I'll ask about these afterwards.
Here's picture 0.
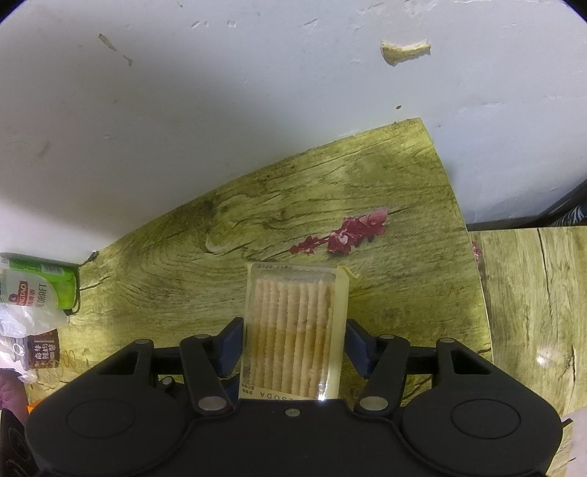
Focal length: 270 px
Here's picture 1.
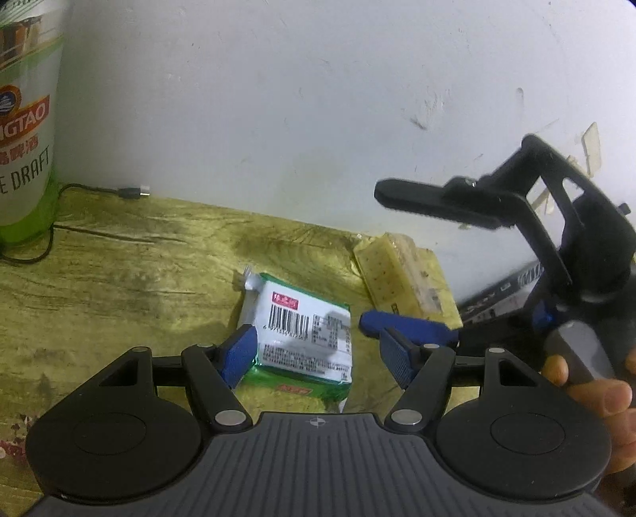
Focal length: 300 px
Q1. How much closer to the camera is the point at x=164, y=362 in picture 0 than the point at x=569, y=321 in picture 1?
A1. 2.3 cm.

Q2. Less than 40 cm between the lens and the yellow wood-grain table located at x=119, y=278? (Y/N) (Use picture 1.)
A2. Y.

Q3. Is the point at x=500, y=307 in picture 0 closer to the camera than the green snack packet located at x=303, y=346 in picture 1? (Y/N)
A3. N.

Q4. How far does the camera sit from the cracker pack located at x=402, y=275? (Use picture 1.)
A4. 27.1 cm.

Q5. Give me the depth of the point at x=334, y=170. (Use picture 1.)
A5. 23.9 cm.

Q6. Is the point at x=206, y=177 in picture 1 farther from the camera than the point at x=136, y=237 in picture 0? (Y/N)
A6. N.

